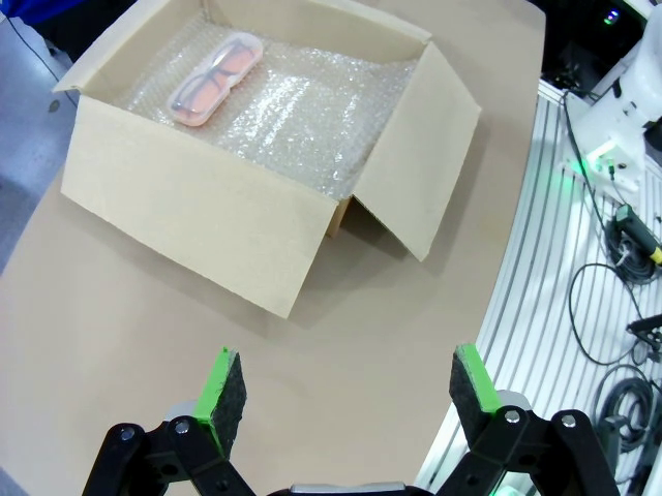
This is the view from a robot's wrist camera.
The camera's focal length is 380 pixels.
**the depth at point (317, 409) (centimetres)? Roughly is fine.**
37 centimetres

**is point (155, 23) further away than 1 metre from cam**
nope

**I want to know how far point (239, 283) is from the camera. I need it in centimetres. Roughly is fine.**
37 centimetres

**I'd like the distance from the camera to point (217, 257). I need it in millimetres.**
366 millimetres

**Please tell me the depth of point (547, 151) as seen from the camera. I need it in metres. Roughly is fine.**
0.68 metres

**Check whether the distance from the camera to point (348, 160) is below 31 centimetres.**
nope

